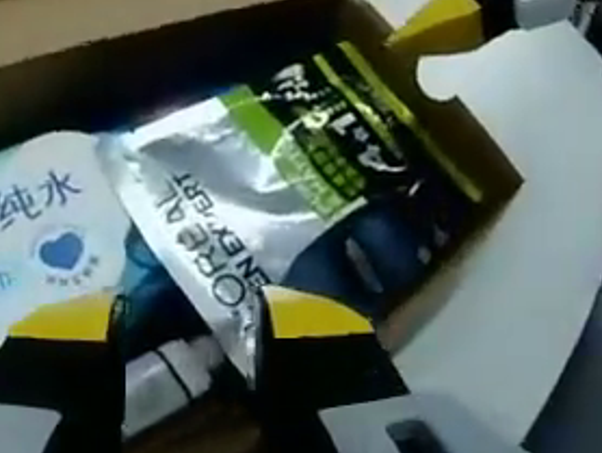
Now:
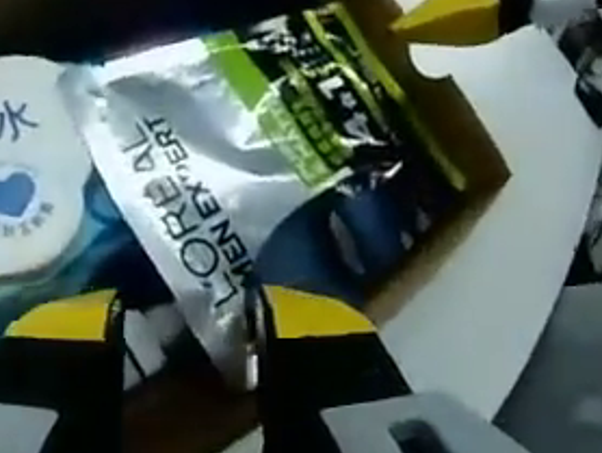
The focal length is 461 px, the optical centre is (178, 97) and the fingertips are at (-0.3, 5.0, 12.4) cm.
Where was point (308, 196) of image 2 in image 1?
[326, 227]
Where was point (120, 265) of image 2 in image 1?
[161, 304]
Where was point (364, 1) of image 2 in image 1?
[365, 30]
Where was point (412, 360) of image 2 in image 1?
[439, 369]
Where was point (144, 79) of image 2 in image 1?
[171, 140]
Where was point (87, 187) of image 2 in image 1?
[128, 239]
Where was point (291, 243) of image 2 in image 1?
[310, 269]
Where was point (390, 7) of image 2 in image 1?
[384, 30]
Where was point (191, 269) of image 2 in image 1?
[221, 301]
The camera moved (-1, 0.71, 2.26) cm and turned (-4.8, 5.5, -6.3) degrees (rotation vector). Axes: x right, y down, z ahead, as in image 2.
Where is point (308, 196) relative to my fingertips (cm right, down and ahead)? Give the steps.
Same point in image 1: (326, 227)
Lens distortion: large, but it has little effect on this depth
Corrected for the turn = (326, 227) rotated by (4.8, -5.5, 6.3) degrees = (264, 196)
Parallax in x = 264 - 308 = -44 px
Pixels from centre = 264 - 178 = 86 px
Depth = (focal length * move right - pixels from centre * move ahead) / parallax = (461 * (-1) - 86 * 2.26) / (-44) = (-461 - 194.36) / (-44) = -655.36 / (-44) = 14.9 cm
Right of the camera: about 4.4 cm
Down from the camera: about 3.3 cm
Offset = (right, down, depth) - fingertips = (4.4, 3.3, 14.9) - (-0.3, 5.0, 12.4) = (4.7, -1.7, 2.5) cm
Between the fingers? no
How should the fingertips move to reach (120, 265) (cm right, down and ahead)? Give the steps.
Same point in image 1: (161, 304)
Lens distortion: large, but it has little effect on this depth
Corrected for the turn = (161, 304) rotated by (4.8, -5.5, 6.3) degrees = (98, 256)
Parallax in x = 98 - 120 = -22 px
Pixels from centre = 98 - 178 = -80 px
Depth = (focal length * move right - pixels from centre * move ahead) / parallax = (461 * (-1) - (-80) * 2.26) / (-22) = (-461 - (-180.8)) / (-22) = -280.2 / (-22) = 12.7 cm
Right of the camera: about -1.7 cm
Down from the camera: about 4.9 cm
Offset = (right, down, depth) - fingertips = (-1.7, 4.9, 12.7) - (-0.3, 5.0, 12.4) = (-1.4, -0.1, 0.3) cm
Between the fingers? yes
